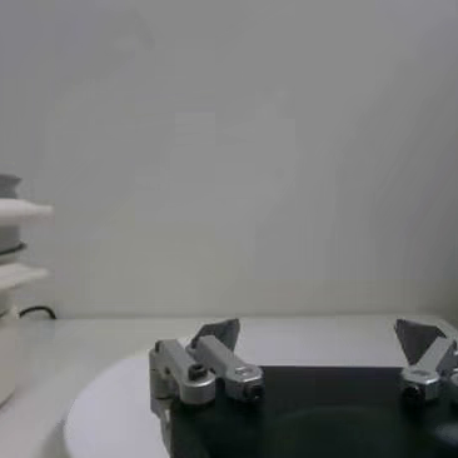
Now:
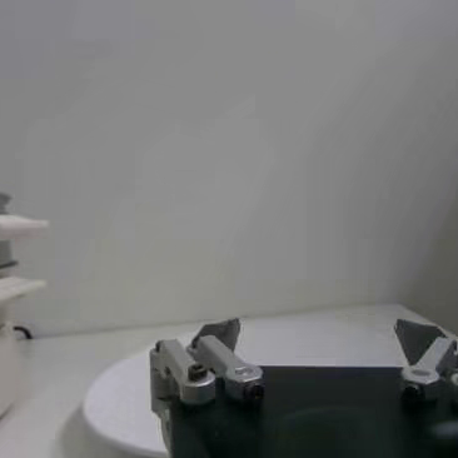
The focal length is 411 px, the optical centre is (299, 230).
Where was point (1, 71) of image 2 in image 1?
[38, 49]
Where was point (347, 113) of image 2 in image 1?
[395, 102]
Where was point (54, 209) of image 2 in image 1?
[83, 191]
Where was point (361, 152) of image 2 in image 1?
[408, 146]
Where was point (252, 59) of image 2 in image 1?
[293, 39]
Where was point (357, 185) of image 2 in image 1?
[401, 183]
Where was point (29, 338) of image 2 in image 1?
[52, 318]
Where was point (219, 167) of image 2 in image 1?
[252, 155]
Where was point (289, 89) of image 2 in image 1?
[332, 74]
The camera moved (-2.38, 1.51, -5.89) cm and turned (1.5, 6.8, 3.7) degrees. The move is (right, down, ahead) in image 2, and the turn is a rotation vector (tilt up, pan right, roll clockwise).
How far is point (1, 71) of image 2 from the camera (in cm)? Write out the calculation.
Same point in image 1: (38, 49)
Lens distortion: small
With the camera's turn undone = (38, 49) rotated by (-1.5, -6.8, -3.7) degrees = (-45, 66)
Shift in x = -45 - 1 = -46 px
Pixels from centre = -45 - 299 = -344 px
Depth = (focal length * move right - pixels from centre * move ahead) / shift = (411 * (-2.38) - (-344) * (-5.89)) / (-46) = (-978.18 - 2026.16) / (-46) = -3004.34 / (-46) = 65.3 cm
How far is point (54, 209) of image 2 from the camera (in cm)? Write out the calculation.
Same point in image 1: (83, 191)
Lens distortion: small
With the camera's turn undone = (83, 191) rotated by (-1.5, -6.8, -3.7) degrees = (15, 216)
Shift in x = 15 - 54 = -39 px
Pixels from centre = 15 - 299 = -284 px
Depth = (focal length * move right - pixels from centre * move ahead) / shift = (411 * (-2.38) - (-284) * (-5.89)) / (-39) = (-978.18 - 1672.76) / (-39) = -2650.94 / (-39) = 68.0 cm
